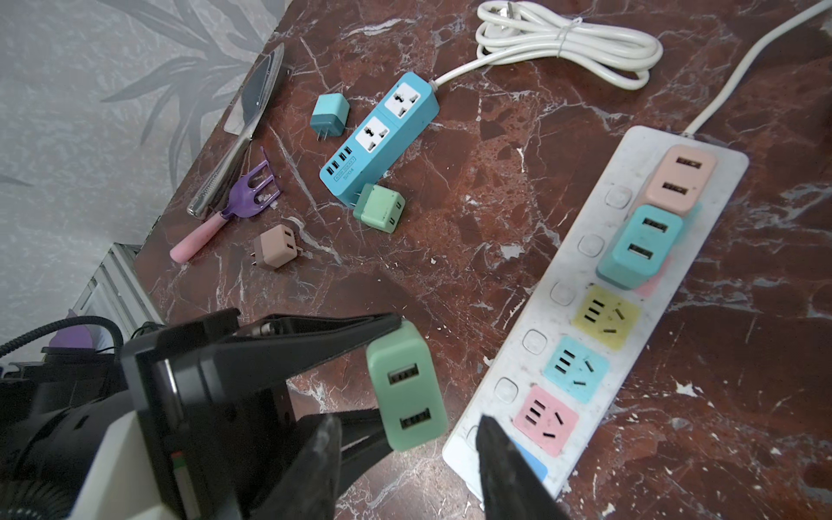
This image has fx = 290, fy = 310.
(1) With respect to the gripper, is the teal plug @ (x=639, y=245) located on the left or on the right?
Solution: right
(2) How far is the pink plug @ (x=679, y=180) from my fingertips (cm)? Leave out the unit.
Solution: 21.5
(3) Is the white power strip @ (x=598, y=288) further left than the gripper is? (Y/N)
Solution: N.
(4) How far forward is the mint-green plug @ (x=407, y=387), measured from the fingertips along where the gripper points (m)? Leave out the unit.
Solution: 0.023
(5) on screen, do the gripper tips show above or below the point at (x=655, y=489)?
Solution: Above.
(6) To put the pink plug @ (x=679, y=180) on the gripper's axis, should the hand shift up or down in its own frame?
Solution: up
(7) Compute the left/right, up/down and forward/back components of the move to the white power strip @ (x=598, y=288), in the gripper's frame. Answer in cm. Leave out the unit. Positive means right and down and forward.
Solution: (15.0, 3.0, 12.8)
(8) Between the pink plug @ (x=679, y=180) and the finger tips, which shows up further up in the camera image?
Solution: The pink plug @ (x=679, y=180).
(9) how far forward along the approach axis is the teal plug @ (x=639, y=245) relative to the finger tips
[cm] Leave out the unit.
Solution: 10.2
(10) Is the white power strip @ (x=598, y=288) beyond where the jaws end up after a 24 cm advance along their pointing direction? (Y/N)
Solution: N.
